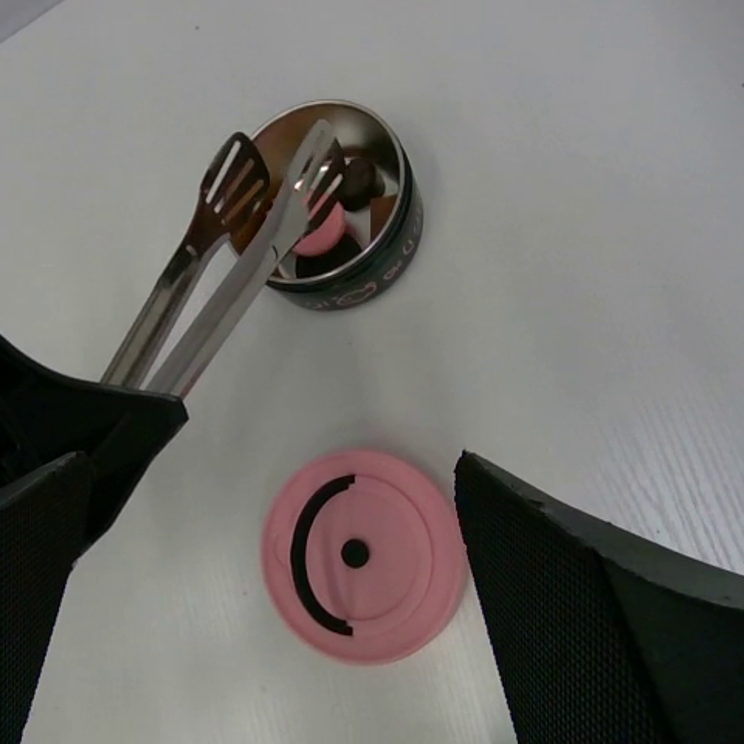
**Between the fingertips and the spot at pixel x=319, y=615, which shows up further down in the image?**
The spot at pixel x=319, y=615

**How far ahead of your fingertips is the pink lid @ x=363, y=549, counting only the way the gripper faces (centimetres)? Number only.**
6.9

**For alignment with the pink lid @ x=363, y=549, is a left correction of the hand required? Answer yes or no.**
No

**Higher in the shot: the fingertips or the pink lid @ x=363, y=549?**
The fingertips

